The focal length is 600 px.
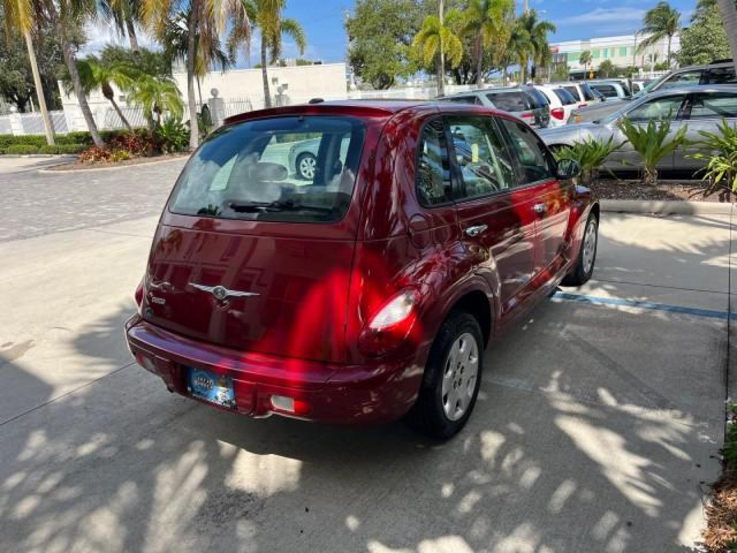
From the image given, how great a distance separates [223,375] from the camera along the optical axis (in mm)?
2824

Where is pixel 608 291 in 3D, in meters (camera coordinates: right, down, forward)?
(2.22, 0.14, 5.55)

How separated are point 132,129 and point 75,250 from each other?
1631 centimetres

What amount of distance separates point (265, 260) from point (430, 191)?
0.91 m

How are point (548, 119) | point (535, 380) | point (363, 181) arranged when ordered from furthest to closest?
point (548, 119), point (535, 380), point (363, 181)

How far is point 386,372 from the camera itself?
8.70ft

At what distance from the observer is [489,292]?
11.0 feet

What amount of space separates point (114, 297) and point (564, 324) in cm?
421

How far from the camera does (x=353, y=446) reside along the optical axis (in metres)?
3.29

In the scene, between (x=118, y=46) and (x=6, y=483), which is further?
(x=118, y=46)

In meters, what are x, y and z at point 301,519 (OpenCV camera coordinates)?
(-0.31, 1.12, 2.75)

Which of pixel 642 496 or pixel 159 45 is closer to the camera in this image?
pixel 642 496

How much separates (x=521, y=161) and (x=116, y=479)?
3195 millimetres

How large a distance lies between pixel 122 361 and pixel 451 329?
2739 millimetres

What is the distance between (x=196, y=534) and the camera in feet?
8.82

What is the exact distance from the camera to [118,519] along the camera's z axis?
279 centimetres

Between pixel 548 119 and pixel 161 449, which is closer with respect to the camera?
pixel 161 449

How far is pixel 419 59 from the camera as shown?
4319 cm

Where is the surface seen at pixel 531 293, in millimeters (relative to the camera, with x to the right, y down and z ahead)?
(1125, 115, 4137)

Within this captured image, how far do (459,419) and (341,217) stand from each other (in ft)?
4.45

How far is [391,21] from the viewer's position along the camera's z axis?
186ft

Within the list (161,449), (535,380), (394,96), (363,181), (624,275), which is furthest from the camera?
(394,96)

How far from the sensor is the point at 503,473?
299cm
